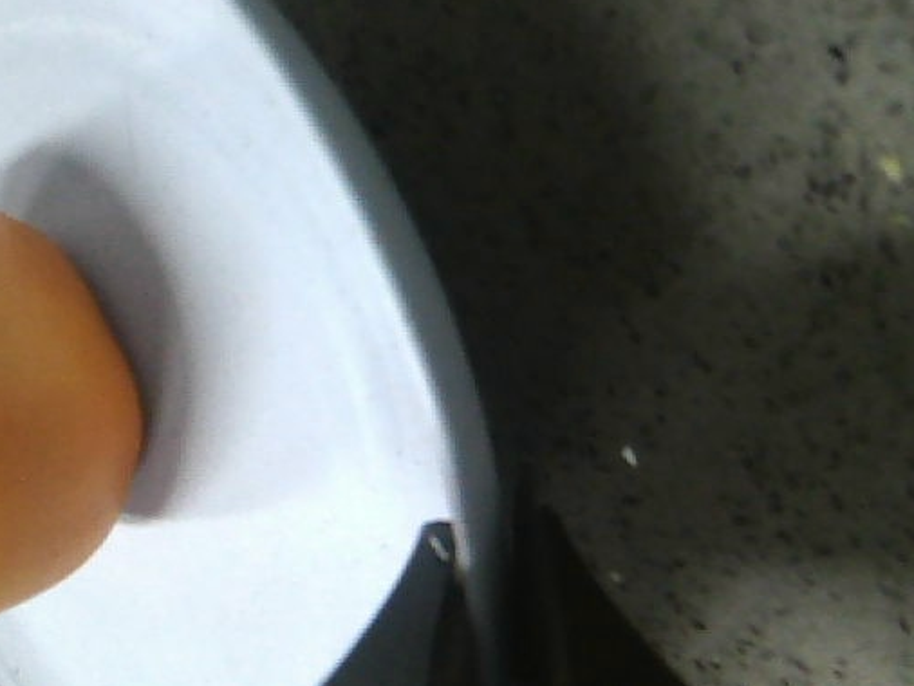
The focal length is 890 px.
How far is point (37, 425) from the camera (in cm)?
14.5
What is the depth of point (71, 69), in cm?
15.8
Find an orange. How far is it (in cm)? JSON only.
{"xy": [20, 399], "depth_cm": 14.4}
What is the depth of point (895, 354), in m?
0.122
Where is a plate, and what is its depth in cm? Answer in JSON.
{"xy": [105, 89], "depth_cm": 15.5}
